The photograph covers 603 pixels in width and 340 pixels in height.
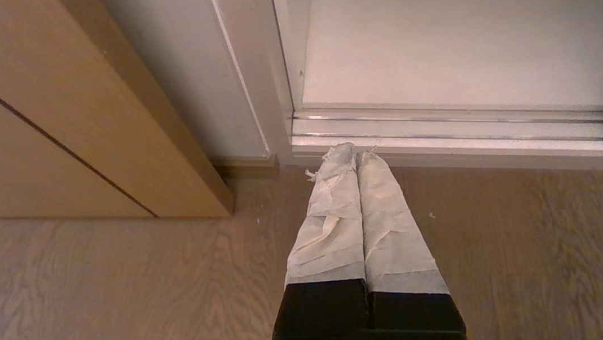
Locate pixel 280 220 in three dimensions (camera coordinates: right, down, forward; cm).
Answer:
(-4.2, 10.5, 76.3)

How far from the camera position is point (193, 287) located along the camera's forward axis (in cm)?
72.1

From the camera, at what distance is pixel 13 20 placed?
0.31 meters

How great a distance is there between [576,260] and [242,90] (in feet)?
2.28

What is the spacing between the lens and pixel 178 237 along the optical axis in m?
0.77

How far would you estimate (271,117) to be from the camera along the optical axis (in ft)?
2.12

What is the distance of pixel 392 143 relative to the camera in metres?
0.74

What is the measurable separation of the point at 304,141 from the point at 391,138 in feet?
0.59

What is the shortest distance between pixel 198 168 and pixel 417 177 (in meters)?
0.45

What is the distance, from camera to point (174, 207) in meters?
0.71

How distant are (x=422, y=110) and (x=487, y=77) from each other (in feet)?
0.56

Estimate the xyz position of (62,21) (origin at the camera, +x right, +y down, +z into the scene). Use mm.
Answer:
(-196, -123, 310)

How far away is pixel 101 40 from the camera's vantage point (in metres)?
0.34

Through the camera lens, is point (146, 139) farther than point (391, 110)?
No

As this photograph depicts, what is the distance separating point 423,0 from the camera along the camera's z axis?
899mm

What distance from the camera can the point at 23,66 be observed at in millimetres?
365

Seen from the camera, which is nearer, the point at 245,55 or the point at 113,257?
the point at 245,55

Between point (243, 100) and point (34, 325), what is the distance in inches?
23.86

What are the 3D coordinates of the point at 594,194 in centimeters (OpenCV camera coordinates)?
(61.1, 5.1, 72.6)

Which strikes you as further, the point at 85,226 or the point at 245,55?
the point at 85,226

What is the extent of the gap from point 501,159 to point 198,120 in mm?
609
